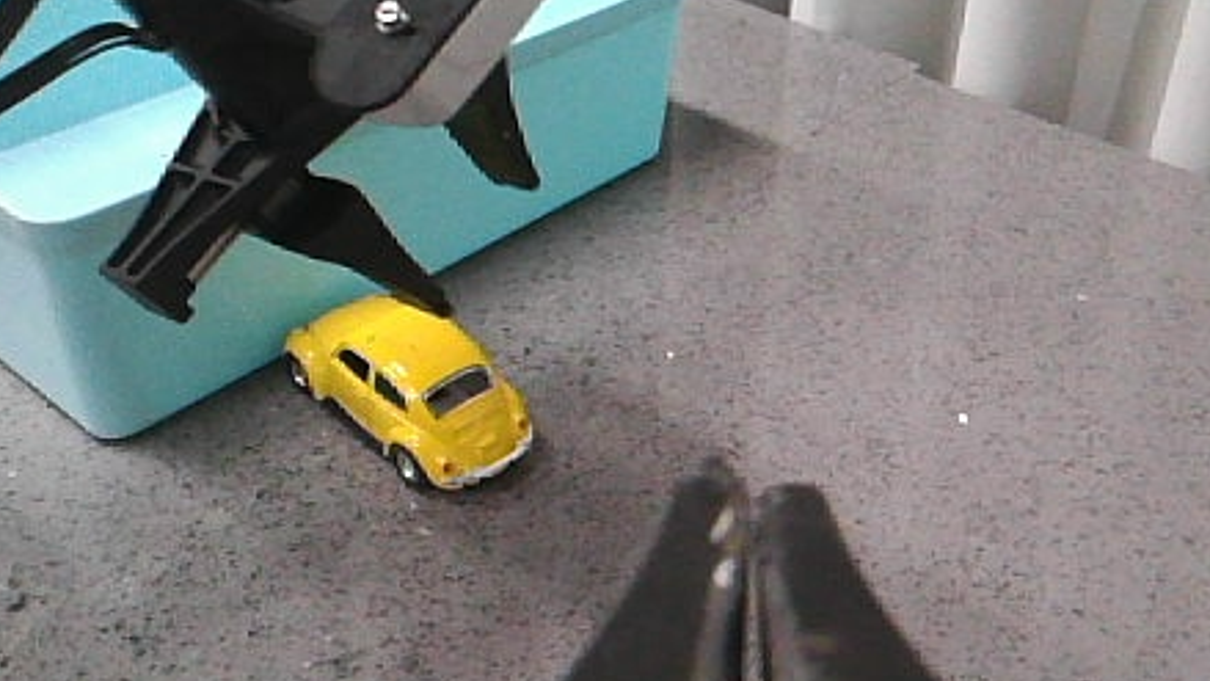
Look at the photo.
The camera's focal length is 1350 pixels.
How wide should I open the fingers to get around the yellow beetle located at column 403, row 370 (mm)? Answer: 47 millimeters
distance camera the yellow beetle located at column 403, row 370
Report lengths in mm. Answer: 474 millimeters
